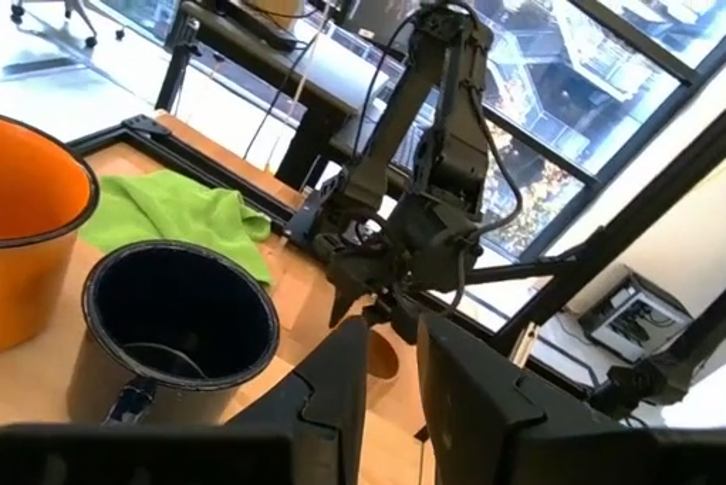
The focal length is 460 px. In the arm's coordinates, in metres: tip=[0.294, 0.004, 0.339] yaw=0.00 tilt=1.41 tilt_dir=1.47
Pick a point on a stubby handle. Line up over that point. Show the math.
Stubby handle: pixel (131, 406)
Going straight down, the gripper lands: below the picture
Error right in the picture ~ -0.043 m
Error up in the picture ~ 0.062 m
Picture right, in the arm's axes = (cos(yaw), sin(yaw)) = (cos(0.00), sin(0.00)) = (1.000, 0.000)
Picture up, in the arm's axes = (-sin(yaw), cos(yaw)) = (0.000, 1.000)
Move = error right * picture right + error up * picture up = -0.043 * (1.000, 0.000) + 0.062 * (0.000, 1.000) = (-0.043, 0.062) m
New position = tip + move = (0.294, 0.004) + (-0.043, 0.062) = (0.251, 0.066) m
Length of the move = sqrt((-0.043)**2 + 0.062**2) = 0.075 m
Lined up before the move (within 0.02 m)? 0.075 >= 0.02, so no
